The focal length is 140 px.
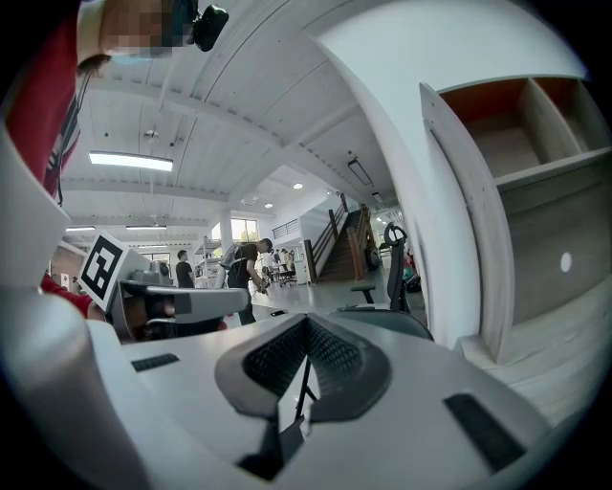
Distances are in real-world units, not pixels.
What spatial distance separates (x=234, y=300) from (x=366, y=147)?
3058 millimetres

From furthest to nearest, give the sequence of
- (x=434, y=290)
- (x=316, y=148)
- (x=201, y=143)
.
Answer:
(x=316, y=148) → (x=201, y=143) → (x=434, y=290)

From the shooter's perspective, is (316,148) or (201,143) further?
(316,148)

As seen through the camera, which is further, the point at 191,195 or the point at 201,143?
the point at 191,195

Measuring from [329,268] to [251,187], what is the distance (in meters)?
3.01

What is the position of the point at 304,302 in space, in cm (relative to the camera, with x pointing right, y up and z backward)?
(-4.1, -97.8, -231.0)

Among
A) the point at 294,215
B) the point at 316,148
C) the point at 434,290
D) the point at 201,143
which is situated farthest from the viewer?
the point at 294,215

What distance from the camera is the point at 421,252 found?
35.42 inches

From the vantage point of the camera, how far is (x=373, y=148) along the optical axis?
229.7cm

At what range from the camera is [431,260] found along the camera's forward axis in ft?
1.77

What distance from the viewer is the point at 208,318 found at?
0.11 meters

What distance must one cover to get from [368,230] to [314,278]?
243.4cm

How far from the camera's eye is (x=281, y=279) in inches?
179.37

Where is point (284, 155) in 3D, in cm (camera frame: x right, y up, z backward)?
(-34.4, 135.5, -199.2)

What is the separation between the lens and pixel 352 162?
2.28m

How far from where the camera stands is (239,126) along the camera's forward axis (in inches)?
52.01

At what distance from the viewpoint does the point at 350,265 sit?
3.78 metres

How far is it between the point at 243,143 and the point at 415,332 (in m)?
2.58

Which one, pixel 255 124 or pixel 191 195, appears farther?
pixel 191 195

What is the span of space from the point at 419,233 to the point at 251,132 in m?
2.02

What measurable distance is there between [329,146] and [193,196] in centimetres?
282.1

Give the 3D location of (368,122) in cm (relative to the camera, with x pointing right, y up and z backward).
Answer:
(91.4, 181.5, -167.2)

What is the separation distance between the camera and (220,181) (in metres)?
2.51
